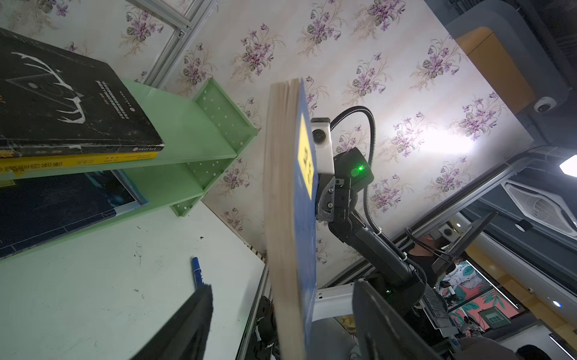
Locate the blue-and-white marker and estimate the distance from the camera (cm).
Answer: (x=197, y=271), 54 centimeters
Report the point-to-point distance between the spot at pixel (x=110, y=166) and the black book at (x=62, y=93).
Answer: 8 centimeters
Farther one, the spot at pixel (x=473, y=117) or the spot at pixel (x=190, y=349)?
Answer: the spot at pixel (x=473, y=117)
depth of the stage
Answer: This photo doesn't show any stage.
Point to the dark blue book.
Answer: (x=62, y=202)
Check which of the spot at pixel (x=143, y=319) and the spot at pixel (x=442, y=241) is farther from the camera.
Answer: the spot at pixel (x=442, y=241)
